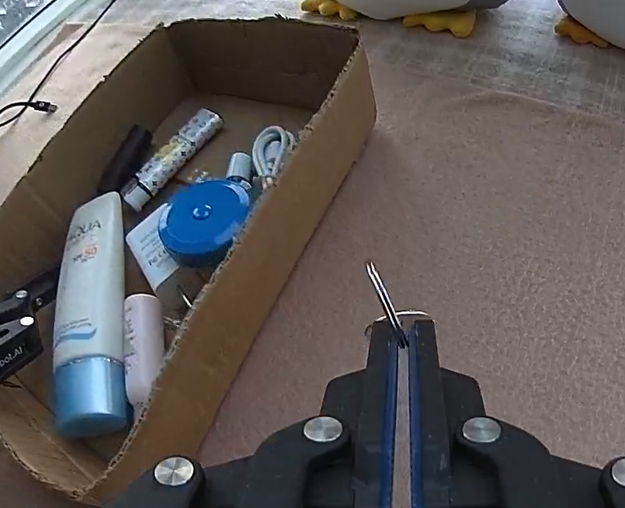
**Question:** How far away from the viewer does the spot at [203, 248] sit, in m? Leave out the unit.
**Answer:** 0.217

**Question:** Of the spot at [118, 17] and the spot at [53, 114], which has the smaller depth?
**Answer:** spot at [53, 114]

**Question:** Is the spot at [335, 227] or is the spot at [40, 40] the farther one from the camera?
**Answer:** spot at [40, 40]

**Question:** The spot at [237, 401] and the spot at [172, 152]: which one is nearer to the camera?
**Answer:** spot at [237, 401]

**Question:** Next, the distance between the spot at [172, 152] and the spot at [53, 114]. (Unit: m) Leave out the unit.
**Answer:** 0.208

